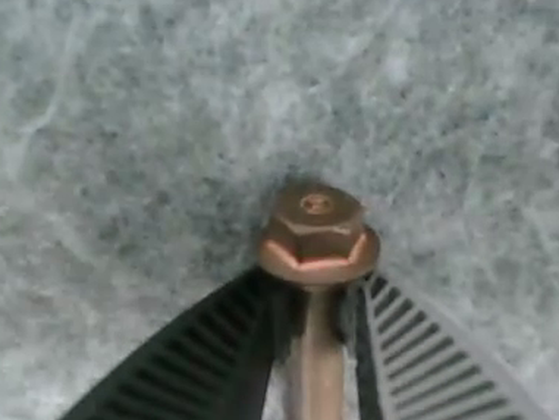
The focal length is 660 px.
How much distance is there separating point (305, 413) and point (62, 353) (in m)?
0.05

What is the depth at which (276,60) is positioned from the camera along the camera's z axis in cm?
11.3

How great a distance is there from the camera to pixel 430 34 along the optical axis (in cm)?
10.8

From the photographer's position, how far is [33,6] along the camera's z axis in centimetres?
11.2

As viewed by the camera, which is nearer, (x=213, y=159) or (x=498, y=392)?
(x=498, y=392)

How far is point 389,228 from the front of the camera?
0.13 meters

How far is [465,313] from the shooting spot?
13.4cm

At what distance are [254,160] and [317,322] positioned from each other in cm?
3.2

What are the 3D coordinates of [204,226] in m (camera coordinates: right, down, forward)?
(-0.014, 0.003, 0.130)

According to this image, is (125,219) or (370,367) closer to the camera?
(370,367)

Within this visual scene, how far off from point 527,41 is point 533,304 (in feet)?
0.18

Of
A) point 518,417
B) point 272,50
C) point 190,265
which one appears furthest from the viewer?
point 190,265

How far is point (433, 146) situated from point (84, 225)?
6.8cm

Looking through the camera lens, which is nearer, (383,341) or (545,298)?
(383,341)

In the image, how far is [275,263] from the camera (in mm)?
115

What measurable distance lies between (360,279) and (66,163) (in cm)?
5.8

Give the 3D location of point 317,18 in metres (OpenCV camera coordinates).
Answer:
(0.006, -0.032, 0.109)

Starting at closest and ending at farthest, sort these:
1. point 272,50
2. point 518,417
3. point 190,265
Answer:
point 518,417 < point 272,50 < point 190,265

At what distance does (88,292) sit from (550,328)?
9.5 centimetres

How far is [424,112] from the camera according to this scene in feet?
0.38

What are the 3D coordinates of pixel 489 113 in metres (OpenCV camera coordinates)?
(0.037, -0.017, 0.114)

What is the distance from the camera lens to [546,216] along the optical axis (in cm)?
12.2

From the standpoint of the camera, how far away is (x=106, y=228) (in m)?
0.13
